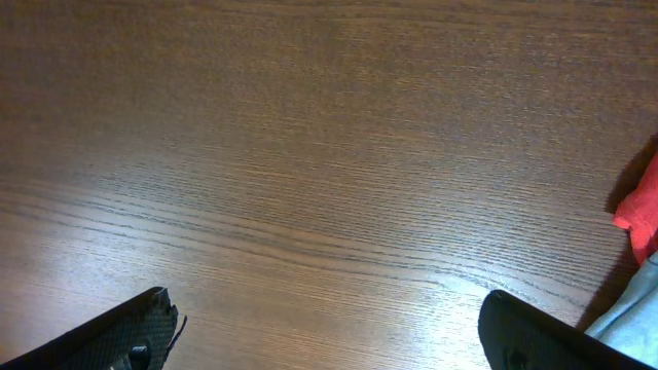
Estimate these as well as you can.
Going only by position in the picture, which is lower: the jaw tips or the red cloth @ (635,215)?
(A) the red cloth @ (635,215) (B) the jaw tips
(B)

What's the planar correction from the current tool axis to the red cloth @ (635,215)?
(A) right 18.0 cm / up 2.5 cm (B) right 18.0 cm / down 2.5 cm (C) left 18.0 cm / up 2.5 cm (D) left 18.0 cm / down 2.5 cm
(B)

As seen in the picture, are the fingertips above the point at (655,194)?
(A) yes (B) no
(B)

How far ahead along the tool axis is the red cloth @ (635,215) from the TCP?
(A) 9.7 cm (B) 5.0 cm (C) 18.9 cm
(A)

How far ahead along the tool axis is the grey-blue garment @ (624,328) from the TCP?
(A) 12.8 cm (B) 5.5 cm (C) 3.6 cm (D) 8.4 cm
(D)

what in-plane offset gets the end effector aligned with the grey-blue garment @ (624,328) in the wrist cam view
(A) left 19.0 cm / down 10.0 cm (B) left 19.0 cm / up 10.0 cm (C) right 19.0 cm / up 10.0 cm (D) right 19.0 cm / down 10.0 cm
(D)

